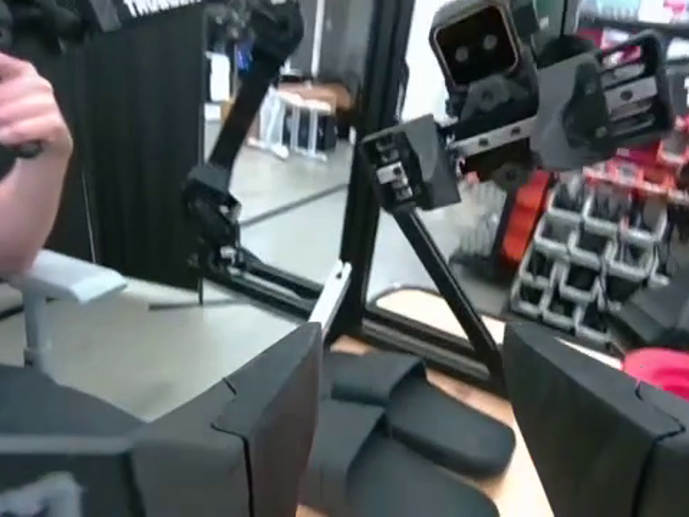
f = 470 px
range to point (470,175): 0.329 m.
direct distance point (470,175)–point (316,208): 3.077 m.
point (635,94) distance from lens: 0.245 m.
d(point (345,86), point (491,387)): 5.004 m.
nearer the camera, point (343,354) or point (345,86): Point (343,354).
